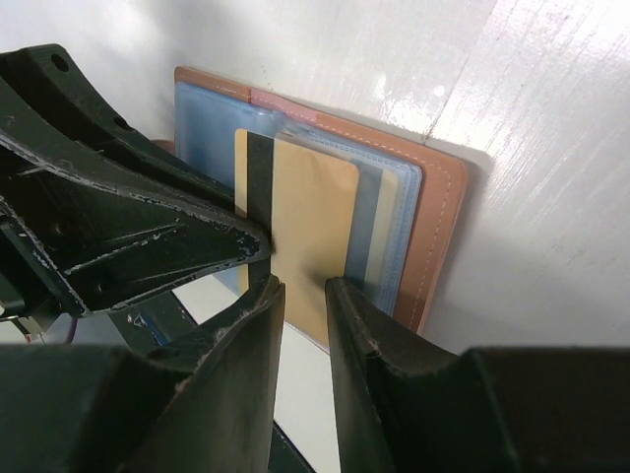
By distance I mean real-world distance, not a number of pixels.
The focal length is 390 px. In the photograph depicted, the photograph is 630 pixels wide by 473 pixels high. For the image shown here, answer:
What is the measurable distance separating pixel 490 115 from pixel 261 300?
8.1 cm

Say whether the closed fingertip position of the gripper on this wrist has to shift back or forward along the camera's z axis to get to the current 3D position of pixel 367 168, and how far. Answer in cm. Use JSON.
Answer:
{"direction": "back", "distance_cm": 2.3}

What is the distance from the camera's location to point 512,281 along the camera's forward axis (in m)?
0.112

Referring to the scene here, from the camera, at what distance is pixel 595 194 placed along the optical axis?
9.3cm

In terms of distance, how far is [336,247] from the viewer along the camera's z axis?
0.145 metres

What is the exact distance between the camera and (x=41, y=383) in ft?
0.101

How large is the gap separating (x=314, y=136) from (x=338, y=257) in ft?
0.149

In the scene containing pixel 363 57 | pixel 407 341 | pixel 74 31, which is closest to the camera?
pixel 407 341

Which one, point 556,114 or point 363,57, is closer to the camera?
point 556,114

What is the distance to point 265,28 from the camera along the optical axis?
150 mm

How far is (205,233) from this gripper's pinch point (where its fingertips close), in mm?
45

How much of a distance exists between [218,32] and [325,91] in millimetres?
67

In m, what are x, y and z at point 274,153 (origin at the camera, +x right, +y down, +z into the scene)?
(-0.014, -0.030, 0.145)

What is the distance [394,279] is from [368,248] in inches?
0.54

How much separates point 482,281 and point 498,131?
45 mm

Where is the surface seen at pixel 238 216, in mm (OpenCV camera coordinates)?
(-31, -7, 165)

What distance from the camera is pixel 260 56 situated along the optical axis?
15.6 cm

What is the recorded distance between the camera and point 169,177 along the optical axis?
161 millimetres

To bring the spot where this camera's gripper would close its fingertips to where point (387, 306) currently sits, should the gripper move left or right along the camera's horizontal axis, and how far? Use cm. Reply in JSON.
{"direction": "right", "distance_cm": 3.0}

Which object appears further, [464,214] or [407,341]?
[464,214]

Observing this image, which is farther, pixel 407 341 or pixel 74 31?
pixel 74 31

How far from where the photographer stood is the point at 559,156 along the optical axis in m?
0.096

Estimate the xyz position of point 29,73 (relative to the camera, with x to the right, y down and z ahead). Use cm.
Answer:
(-10.9, -6.2, 14.7)

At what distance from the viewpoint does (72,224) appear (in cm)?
15.4

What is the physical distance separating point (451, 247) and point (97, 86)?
26.8 cm

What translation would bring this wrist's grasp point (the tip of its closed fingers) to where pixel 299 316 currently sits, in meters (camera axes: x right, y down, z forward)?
(-0.003, 0.019, 0.025)

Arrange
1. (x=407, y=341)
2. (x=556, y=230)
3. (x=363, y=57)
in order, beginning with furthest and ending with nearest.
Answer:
(x=363, y=57) → (x=556, y=230) → (x=407, y=341)
